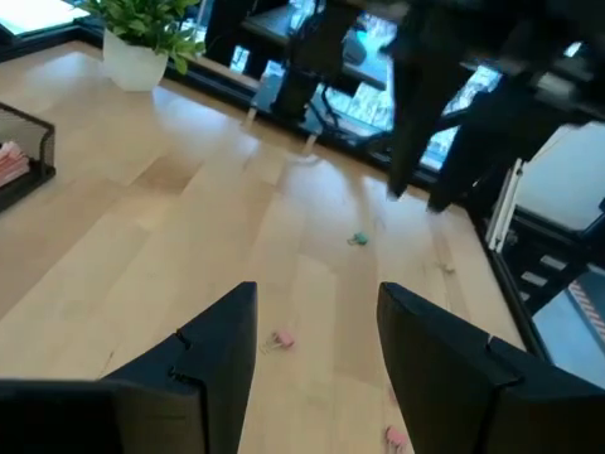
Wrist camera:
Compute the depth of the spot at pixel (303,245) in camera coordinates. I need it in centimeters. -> 44.7
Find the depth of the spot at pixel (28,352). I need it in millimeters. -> 239
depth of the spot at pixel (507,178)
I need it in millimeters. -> 664
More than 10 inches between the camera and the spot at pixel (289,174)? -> Yes.
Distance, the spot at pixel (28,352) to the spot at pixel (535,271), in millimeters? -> 769
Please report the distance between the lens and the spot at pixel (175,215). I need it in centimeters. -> 39.9
